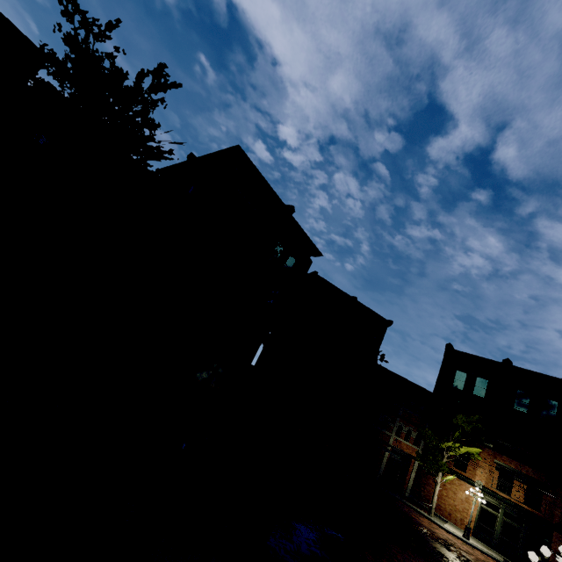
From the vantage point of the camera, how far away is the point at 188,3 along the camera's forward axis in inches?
2655

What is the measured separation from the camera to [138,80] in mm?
7172

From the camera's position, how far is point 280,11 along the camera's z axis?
74.4m

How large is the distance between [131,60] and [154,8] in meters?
12.6

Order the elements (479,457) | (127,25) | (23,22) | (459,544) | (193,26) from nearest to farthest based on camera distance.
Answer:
(459,544) < (479,457) < (23,22) < (127,25) < (193,26)

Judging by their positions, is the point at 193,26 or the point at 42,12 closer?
the point at 42,12

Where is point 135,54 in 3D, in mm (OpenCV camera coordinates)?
(-34813, -54376, 67312)

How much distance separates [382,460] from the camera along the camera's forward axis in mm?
26734

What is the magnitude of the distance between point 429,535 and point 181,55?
97.3m

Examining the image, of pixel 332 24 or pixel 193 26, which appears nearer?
pixel 193 26

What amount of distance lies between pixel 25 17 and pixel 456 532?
4025 inches

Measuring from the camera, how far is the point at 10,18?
5481cm

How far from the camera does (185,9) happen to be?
2667 inches

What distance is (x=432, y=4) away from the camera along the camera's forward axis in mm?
78625

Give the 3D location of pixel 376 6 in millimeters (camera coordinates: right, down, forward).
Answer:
(26426, -76111, 77938)

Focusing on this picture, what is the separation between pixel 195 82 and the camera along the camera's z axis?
75.1m

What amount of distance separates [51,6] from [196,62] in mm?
29434

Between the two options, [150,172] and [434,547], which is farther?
[434,547]

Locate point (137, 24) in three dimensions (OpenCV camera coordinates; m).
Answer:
(-33.37, -59.70, 65.31)

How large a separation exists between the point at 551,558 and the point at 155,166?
94451 mm

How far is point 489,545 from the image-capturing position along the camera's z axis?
22.4 metres

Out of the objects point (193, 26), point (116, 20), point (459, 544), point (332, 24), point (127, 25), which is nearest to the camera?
point (116, 20)

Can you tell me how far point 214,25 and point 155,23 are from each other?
14.2 meters
